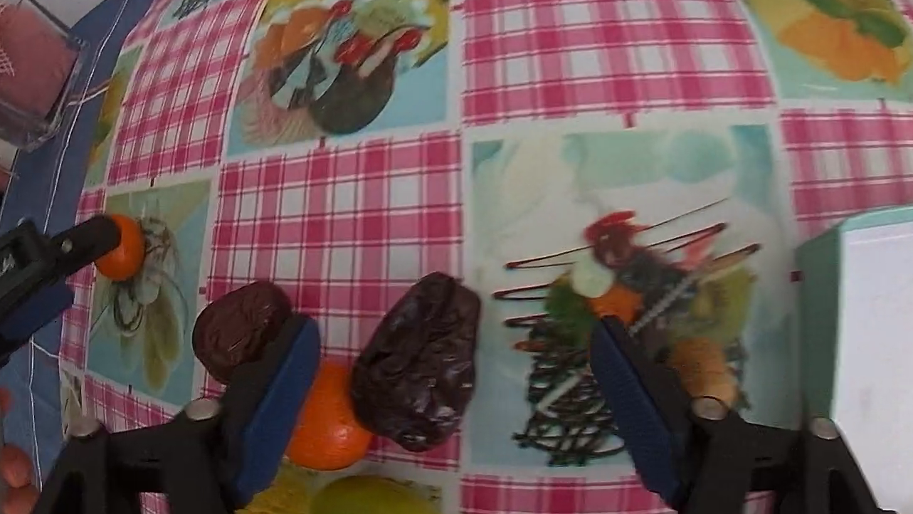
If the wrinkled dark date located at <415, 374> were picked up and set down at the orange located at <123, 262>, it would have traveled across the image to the left.
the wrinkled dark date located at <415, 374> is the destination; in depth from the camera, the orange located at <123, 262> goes closer
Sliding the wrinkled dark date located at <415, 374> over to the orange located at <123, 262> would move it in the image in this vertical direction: up.
